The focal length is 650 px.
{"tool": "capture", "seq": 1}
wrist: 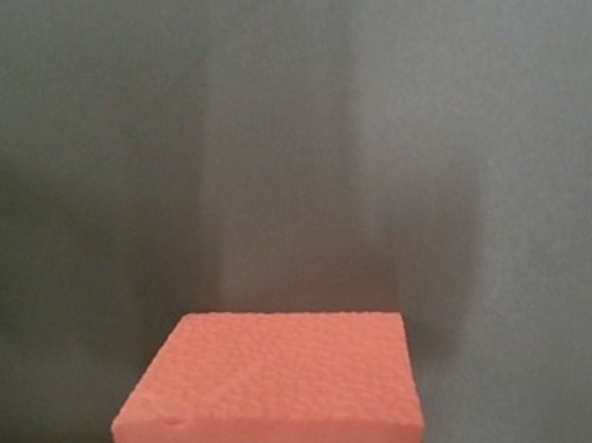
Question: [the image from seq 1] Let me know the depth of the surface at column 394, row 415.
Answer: 12.5 centimetres

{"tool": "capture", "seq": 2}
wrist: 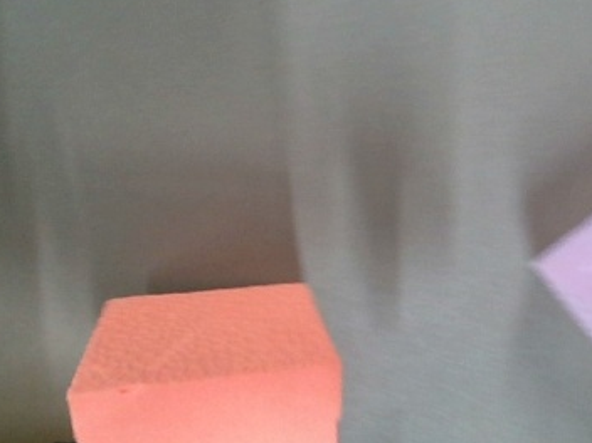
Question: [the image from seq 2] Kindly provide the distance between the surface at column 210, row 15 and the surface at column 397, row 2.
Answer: 5.2 centimetres

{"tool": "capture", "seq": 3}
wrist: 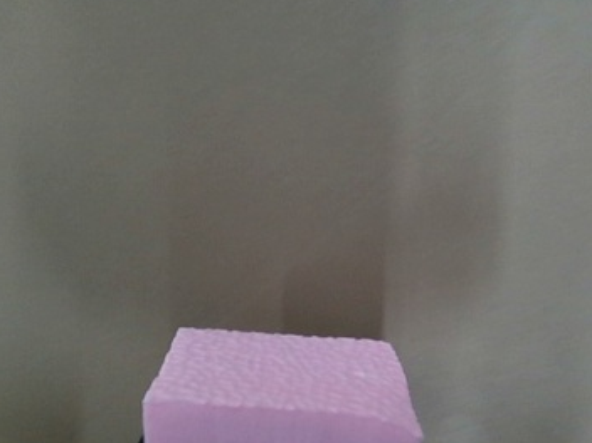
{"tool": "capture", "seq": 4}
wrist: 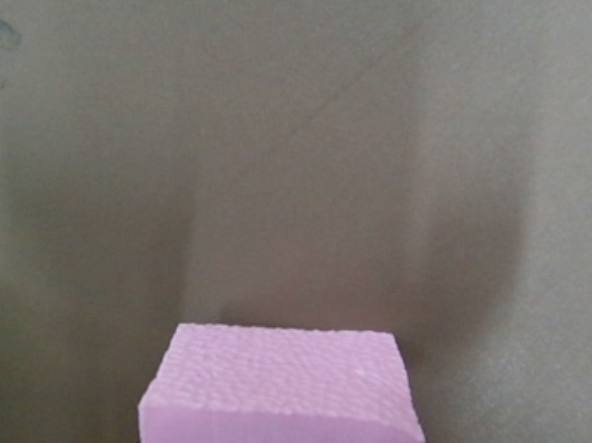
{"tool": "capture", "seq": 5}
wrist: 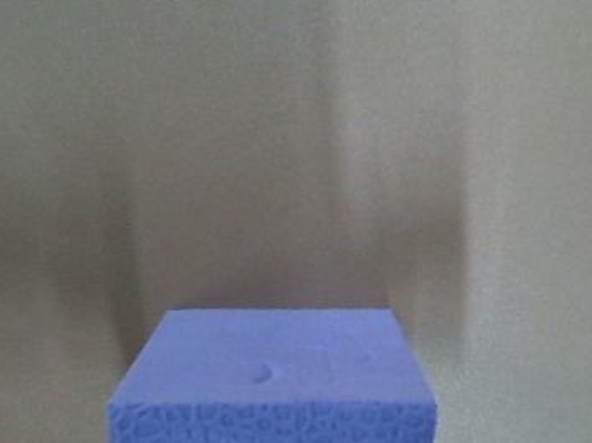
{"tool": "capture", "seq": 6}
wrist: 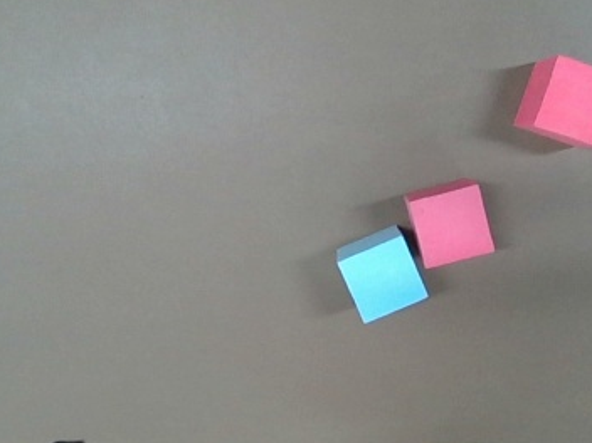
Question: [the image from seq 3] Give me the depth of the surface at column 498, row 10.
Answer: 18.4 centimetres

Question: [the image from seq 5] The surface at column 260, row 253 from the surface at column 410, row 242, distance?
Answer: 4.0 centimetres

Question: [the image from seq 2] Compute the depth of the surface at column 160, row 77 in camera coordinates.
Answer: 18.5 centimetres

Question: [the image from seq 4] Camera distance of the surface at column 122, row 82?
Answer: 18.4 centimetres

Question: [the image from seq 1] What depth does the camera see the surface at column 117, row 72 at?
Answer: 16.9 centimetres

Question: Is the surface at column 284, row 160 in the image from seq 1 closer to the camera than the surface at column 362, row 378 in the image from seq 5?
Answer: no

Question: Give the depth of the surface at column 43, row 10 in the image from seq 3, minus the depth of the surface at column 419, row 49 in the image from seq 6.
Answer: -37.9 centimetres

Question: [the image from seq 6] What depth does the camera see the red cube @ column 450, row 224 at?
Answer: 54.3 centimetres

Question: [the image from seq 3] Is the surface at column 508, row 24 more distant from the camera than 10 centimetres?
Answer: yes

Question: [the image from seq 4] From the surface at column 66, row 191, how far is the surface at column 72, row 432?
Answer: 7.4 centimetres

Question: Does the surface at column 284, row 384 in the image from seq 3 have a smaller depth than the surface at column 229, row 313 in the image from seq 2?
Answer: yes

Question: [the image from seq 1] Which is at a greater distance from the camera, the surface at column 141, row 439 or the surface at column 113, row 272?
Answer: the surface at column 113, row 272

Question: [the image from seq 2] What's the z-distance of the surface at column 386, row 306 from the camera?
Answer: 20.1 centimetres

